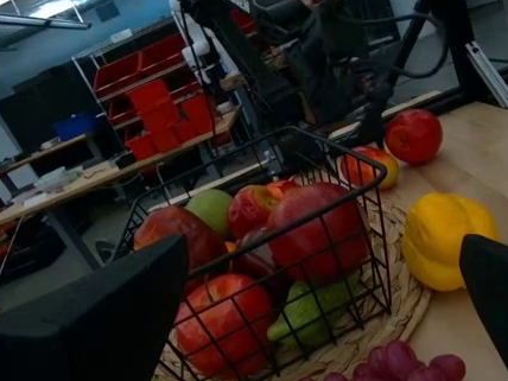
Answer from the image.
how far forward along the gripper's pointing direction is the green pear at (302, 309) relative to the finger tips
[cm] Leave out the unit. Answer: 15.9
Is the dark-red fruit at (446, 362) on the gripper's right or left side? Answer: right
What's the approach-axis offset to the dark-red fruit at (446, 362) from the fingertips, in cm? Leave out the unit. Answer: 8.9
How far must the arm move sideways so the gripper is aligned with the green pear at (302, 309), in cm? Leave out the unit. Positive means left. Answer: 0.8
